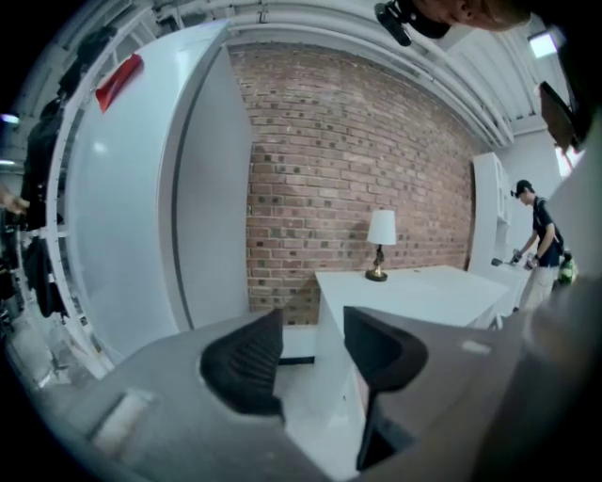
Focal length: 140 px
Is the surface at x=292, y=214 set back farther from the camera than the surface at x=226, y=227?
Yes
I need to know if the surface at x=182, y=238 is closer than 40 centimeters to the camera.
Yes
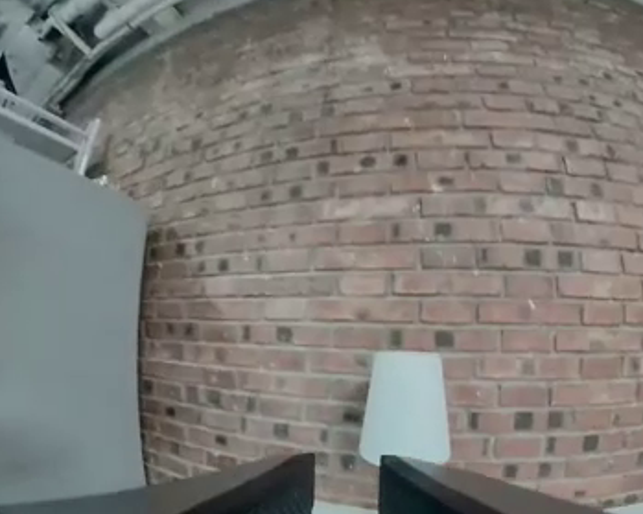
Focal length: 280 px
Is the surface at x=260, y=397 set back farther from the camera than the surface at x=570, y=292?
Yes
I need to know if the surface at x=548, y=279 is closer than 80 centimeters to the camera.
Yes
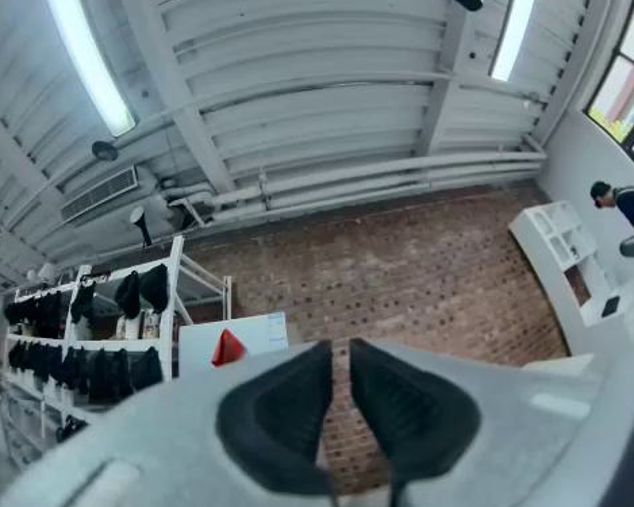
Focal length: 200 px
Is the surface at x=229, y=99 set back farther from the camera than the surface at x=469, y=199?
No
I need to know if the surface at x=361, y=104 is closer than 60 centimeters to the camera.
No
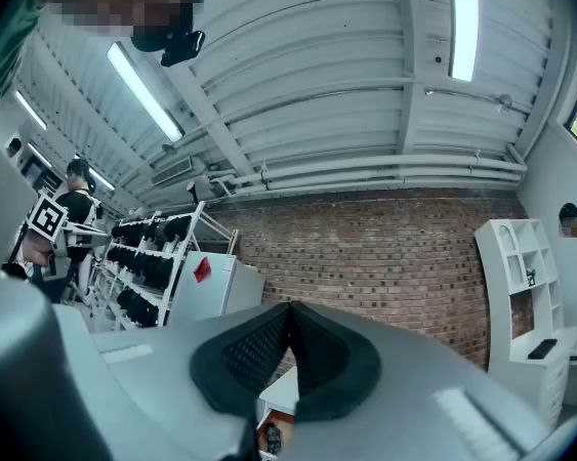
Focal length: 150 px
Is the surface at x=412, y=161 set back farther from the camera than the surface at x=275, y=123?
No
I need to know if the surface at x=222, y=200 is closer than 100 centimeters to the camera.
No
